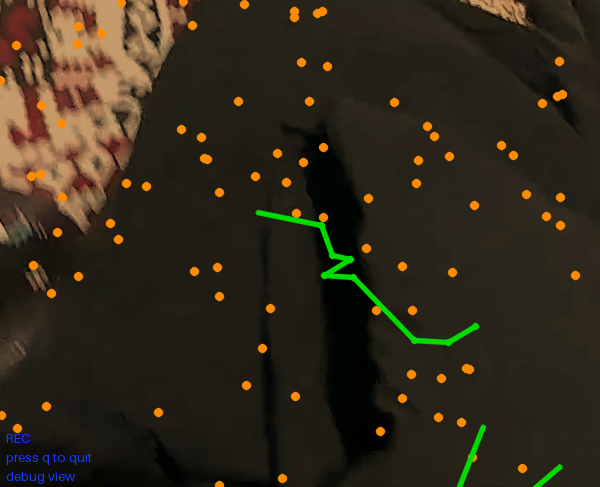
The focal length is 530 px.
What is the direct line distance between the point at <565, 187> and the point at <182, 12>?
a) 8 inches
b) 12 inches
a) 8 inches
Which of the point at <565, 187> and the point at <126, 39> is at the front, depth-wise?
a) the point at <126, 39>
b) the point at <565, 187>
a) the point at <126, 39>
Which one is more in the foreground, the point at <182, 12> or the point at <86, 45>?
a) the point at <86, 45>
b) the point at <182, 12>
a) the point at <86, 45>
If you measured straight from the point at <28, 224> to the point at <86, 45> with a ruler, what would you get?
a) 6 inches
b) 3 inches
b) 3 inches
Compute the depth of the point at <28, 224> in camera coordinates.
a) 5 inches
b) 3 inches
a) 5 inches
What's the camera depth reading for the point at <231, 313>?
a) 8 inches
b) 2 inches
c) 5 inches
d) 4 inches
c) 5 inches
